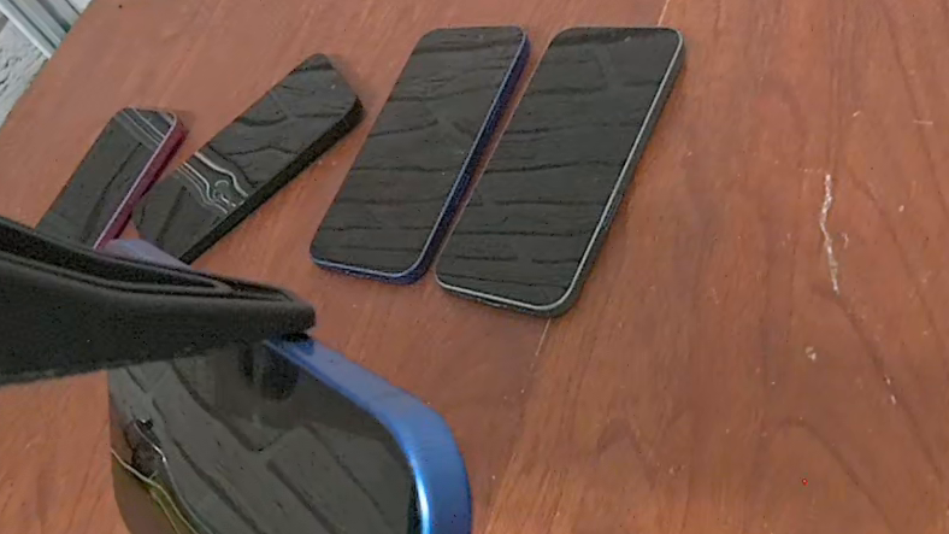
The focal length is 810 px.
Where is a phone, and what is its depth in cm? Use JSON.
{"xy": [413, 168], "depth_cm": 40.1}
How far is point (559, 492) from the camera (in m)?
0.294
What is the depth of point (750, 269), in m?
0.308
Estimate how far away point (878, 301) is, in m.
0.282
